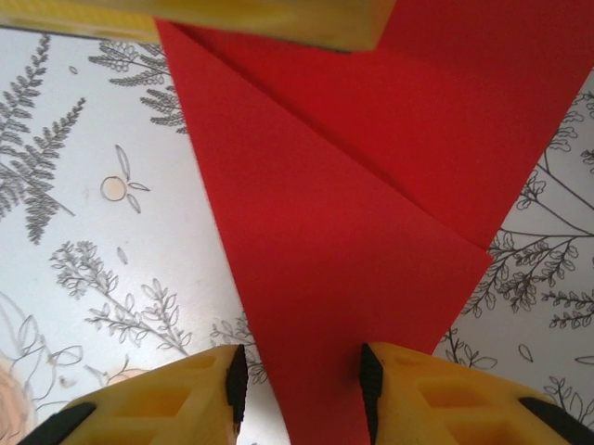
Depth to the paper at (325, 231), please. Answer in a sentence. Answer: Measured from the camera, the paper at (325, 231) is 4.1 inches away.
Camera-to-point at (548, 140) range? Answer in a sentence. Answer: The point at (548, 140) is at a depth of 4.0 inches.
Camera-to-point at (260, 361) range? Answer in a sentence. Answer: Judging by eye, the point at (260, 361) is 4.3 inches from the camera.
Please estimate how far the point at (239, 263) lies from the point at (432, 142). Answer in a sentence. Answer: Measured point to point, the point at (239, 263) and the point at (432, 142) are 2.6 inches apart.
